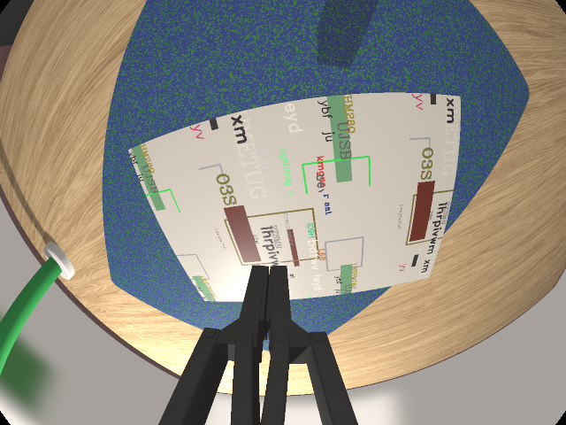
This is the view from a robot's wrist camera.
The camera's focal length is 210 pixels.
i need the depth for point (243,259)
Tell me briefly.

Somewhere near 8.5 inches.

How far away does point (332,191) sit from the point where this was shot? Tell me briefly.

Depth: 6.7 inches.

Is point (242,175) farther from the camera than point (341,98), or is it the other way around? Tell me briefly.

Farther: point (242,175)

